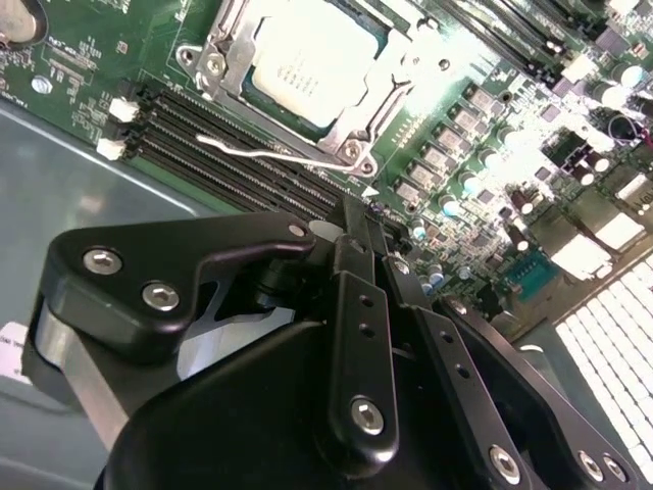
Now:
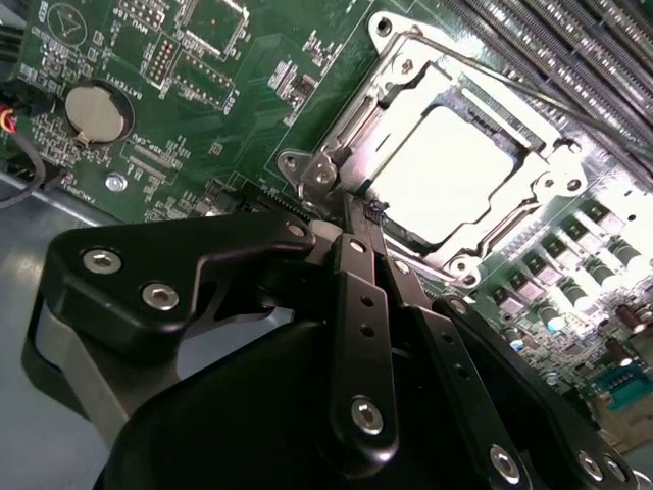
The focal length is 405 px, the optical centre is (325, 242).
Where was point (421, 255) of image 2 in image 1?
[315, 142]
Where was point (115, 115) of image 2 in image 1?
[27, 15]
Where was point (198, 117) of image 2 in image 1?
[102, 17]
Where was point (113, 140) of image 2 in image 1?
[31, 41]
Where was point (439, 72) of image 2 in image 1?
out of view
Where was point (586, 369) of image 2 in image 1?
[495, 261]
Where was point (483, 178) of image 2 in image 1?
[353, 58]
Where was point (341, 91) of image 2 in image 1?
out of view
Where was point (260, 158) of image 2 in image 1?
[162, 55]
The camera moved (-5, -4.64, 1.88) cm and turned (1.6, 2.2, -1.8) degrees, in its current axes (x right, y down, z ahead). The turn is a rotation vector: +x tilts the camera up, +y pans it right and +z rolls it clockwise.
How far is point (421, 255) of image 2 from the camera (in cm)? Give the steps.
Same point in image 1: (315, 142)
Lens distortion: small
Corrected for the turn = (315, 142) rotated by (-1.6, -2.2, 1.8) degrees = (302, 153)
Disparity in x = 302 − 421 = -119 px
Pixels from centre = 302 − 325 = -23 px
Depth = (focal length × move right − pixels from centre × move ahead) / disparity = (405 × (-5) − (-23) × 1.88) / (-119) = (-2025 − (-43.24)) / (-119) = -1981.76 / (-119) = 16.7 cm
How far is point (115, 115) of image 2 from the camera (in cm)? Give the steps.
Same point in image 1: (27, 15)
Lens distortion: small
Corrected for the turn = (27, 15) rotated by (-1.6, -2.2, 1.8) degrees = (15, 14)
Disparity in y = 14 − 115 = -101 px
Pixels from centre = 14 − 242 = -228 px
Depth = (focal length × move down − pixels from centre × move ahead) / disparity = (405 × (-4.64) − (-228) × 1.88) / (-101) = (-1879.2 − (-428.64)) / (-101) = -1450.56 / (-101) = 14.4 cm
